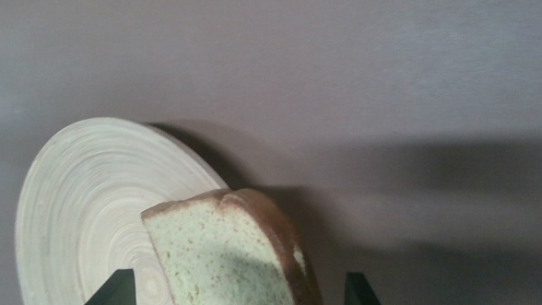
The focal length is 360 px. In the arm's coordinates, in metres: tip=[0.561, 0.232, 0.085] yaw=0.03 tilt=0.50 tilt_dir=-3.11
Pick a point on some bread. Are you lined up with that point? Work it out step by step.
Bread: pixel (244, 290)
Where the gripper would land: (266, 263)
Error right in the picture ≈ -0.019 m
Error up in the picture ≈ -0.024 m
Picture right, in the arm's axes = (cos(yaw), sin(yaw)) = (cos(0.03), sin(0.03)) = (1.000, 0.030)
Picture up, in the arm's axes = (-sin(yaw), cos(yaw)) = (-0.030, 1.000)
Move = error right × picture right + error up × picture up = -0.019 × (1.000, 0.030) + (-0.024) × (-0.030, 1.000) = (-0.018, -0.025) m
Target = tip + move = (0.561, 0.232) + (-0.018, -0.025) = (0.543, 0.207) m
Distance to move = √((-0.018)² + (-0.025)²) = 0.031 m
Lined up (within 0.02 m)? 0.031 ≥ 0.02, so no
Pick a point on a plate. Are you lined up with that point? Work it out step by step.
Plate: pixel (103, 169)
Where the gripper would land: (266, 263)
Error right in the picture ≈ -0.184 m
Error up in the picture ≈ 0.029 m
Picture right, in the arm's axes = (cos(yaw), sin(yaw)) = (cos(0.03), sin(0.03)) = (1.000, 0.030)
Picture up, in the arm's axes = (-sin(yaw), cos(yaw)) = (-0.030, 1.000)
Move = error right × picture right + error up × picture up = -0.184 × (1.000, 0.030) + 0.029 × (-0.030, 1.000) = (-0.185, 0.023) m
Target = tip + move = (0.561, 0.232) + (-0.185, 0.023) = (0.376, 0.255) m
Distance to move = √((-0.185)² + 0.023²) = 0.186 m
Lined up (within 0.02 m)? 0.186 ≥ 0.02, so no
